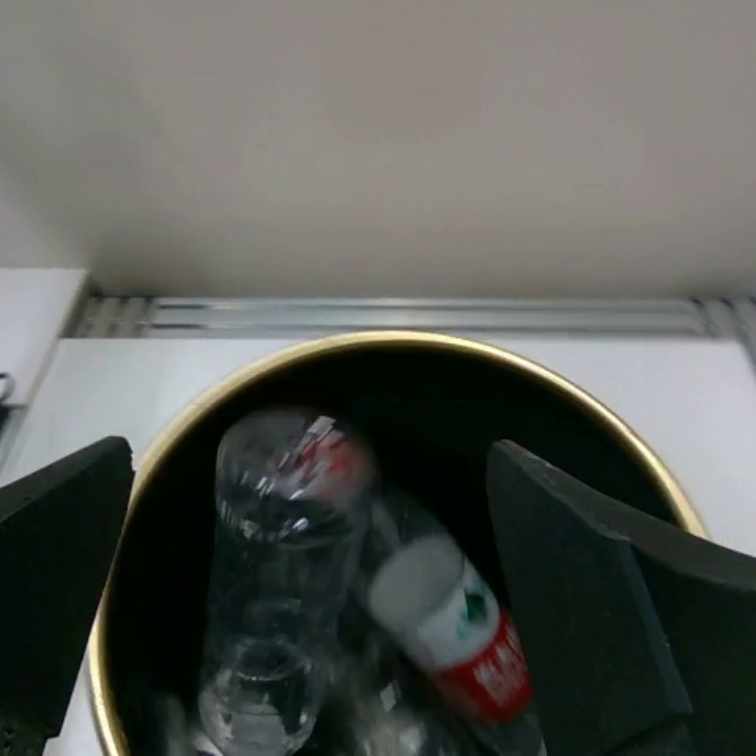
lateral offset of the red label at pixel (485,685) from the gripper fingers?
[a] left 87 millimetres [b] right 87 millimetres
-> [b]
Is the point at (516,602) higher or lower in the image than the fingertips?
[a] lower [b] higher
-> [a]
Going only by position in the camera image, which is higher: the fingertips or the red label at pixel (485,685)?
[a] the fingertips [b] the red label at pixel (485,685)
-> [a]
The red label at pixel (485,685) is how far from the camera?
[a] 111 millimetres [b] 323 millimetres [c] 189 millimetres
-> [b]
